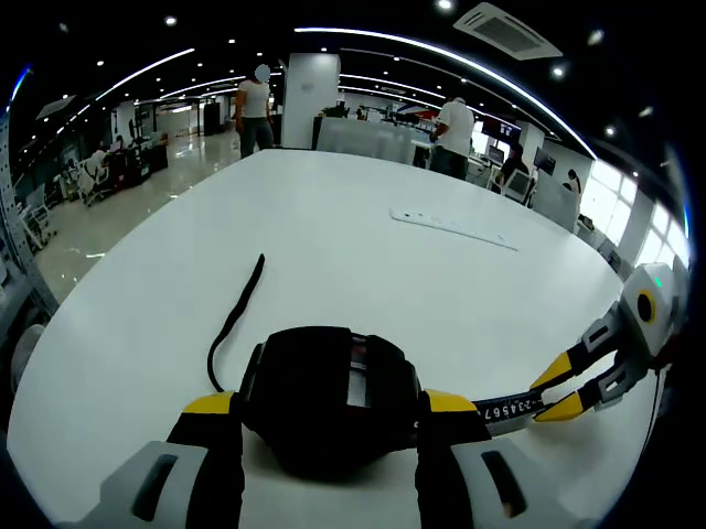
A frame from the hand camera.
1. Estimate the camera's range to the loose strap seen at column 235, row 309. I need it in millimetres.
189
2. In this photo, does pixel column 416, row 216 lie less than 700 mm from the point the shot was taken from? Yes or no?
yes
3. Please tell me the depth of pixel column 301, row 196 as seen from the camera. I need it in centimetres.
41.4
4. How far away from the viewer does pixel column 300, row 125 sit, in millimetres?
4448
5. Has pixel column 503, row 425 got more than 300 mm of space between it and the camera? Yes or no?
no
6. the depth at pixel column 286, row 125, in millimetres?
4409
